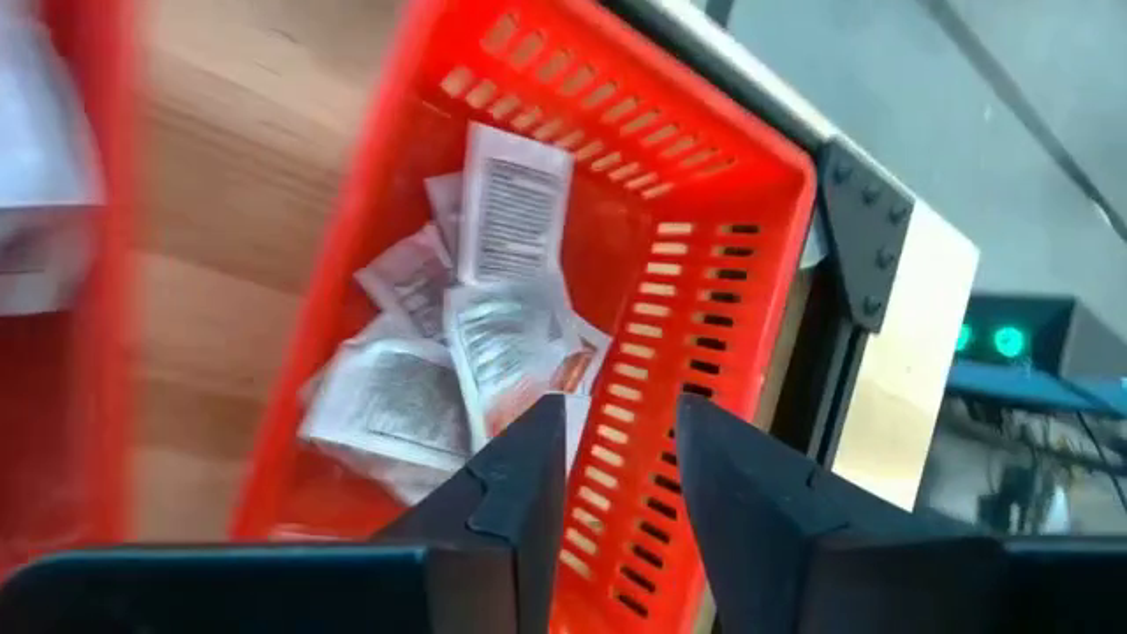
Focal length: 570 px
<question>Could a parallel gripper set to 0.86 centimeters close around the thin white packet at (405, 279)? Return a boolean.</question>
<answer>False</answer>
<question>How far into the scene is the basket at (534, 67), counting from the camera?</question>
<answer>Around 13.5 centimeters.</answer>
